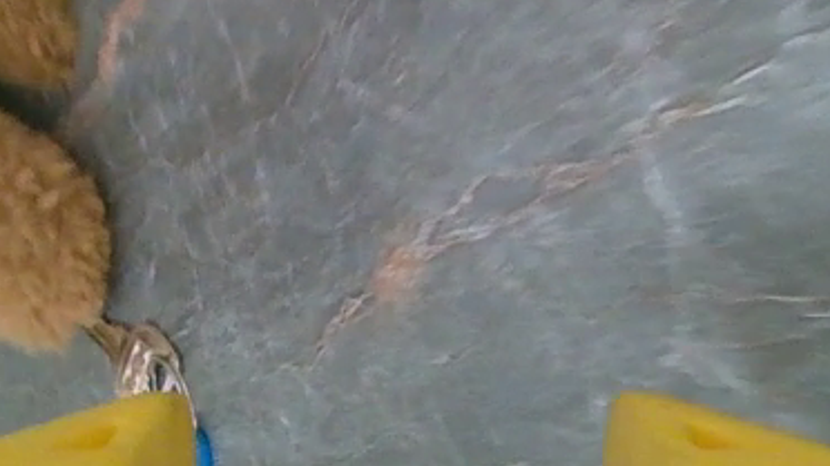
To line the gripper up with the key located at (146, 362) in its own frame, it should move 7 centimeters left and 10 centimeters down.
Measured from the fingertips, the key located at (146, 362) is 16 centimeters away.
